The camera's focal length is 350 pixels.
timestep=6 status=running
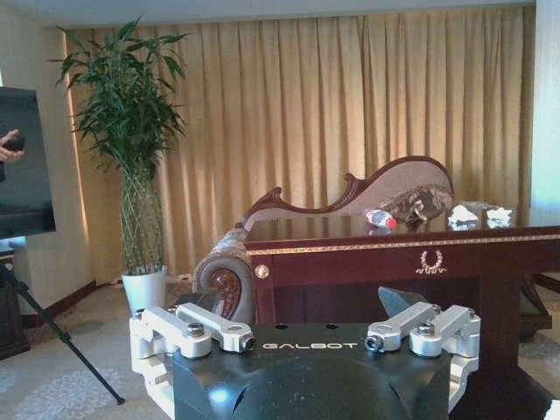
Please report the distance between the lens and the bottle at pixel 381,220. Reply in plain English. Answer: The camera sees the bottle at pixel 381,220 at a depth of 117 centimetres.
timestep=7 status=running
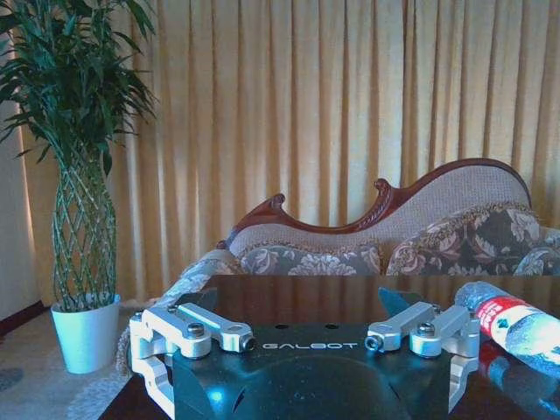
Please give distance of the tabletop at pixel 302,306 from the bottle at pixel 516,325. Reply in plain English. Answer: A straight line from the tabletop at pixel 302,306 to the bottle at pixel 516,325 would be 30 centimetres long.
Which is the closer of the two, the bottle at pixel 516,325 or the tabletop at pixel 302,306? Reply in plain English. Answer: Between the tabletop at pixel 302,306 and the bottle at pixel 516,325, the nearer to the camera turns out to be the bottle.
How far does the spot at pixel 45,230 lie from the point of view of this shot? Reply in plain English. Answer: The distance from the camera to the spot at pixel 45,230 is 246 centimetres.
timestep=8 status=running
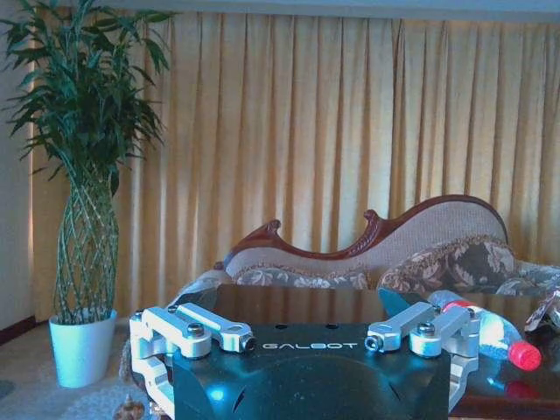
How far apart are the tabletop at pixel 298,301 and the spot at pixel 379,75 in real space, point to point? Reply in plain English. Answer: The 3D distance between the tabletop at pixel 298,301 and the spot at pixel 379,75 comes to 224 centimetres.
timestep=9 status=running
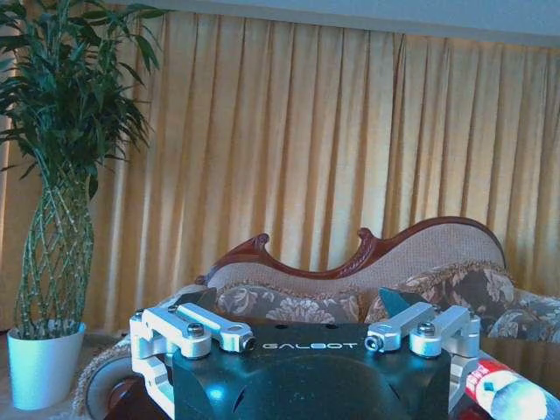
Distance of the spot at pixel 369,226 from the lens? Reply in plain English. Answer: The estimated depth of the spot at pixel 369,226 from the camera is 241 centimetres.
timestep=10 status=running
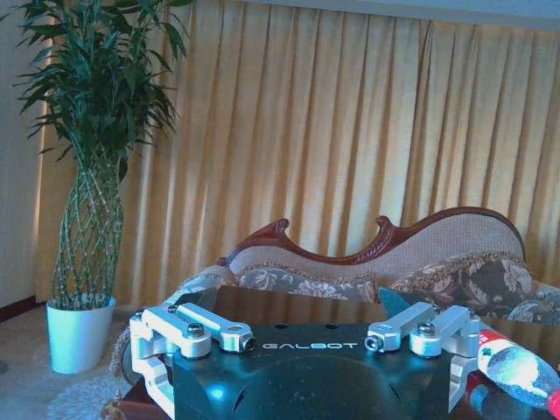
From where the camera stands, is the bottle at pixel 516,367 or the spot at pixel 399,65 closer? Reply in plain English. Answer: Of the bottle at pixel 516,367 and the spot at pixel 399,65, the shallower in depth is the bottle at pixel 516,367.
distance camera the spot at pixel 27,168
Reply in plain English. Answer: The distance from the camera to the spot at pixel 27,168 is 237 centimetres.
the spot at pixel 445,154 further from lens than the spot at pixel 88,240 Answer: yes
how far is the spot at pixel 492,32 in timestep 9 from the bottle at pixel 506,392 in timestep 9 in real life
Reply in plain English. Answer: The spot at pixel 492,32 in timestep 9 lies at a distance from the bottle at pixel 506,392 in timestep 9 of about 260 centimetres.
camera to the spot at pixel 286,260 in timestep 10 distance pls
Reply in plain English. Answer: Along the camera's viewing axis, the spot at pixel 286,260 in timestep 10 is 187 centimetres out.
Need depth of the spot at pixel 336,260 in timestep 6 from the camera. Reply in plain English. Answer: The distance between the camera and the spot at pixel 336,260 in timestep 6 comes out to 110 centimetres.
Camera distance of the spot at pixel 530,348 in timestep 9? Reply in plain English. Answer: The distance between the lens and the spot at pixel 530,348 in timestep 9 is 67 centimetres.
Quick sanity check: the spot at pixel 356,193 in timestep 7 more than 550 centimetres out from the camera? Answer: no
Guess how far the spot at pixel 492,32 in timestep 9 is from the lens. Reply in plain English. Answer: The spot at pixel 492,32 in timestep 9 appears at a camera distance of 226 centimetres.
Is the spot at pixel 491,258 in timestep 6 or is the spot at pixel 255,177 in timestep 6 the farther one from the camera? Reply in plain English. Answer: Between the spot at pixel 255,177 in timestep 6 and the spot at pixel 491,258 in timestep 6, the one that lies farther from the camera is the spot at pixel 255,177 in timestep 6.
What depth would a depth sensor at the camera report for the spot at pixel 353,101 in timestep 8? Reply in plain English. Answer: The depth of the spot at pixel 353,101 in timestep 8 is 252 centimetres.
